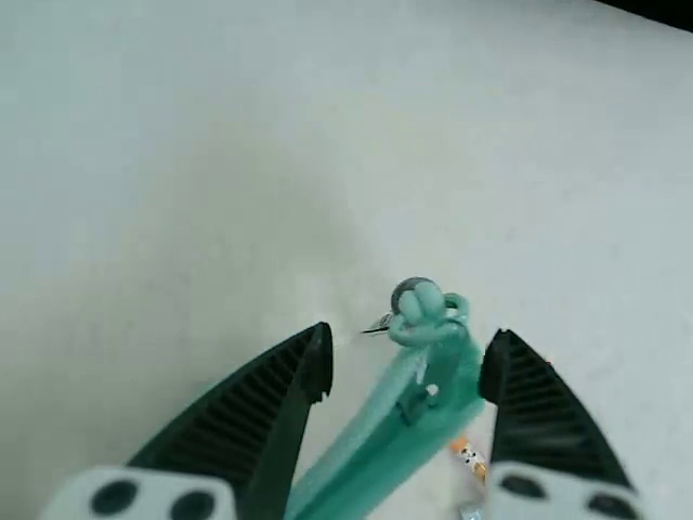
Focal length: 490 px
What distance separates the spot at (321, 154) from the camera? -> About 12.9 inches.
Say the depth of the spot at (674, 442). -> About 11.1 inches.
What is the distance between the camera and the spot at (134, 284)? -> About 12.6 inches.
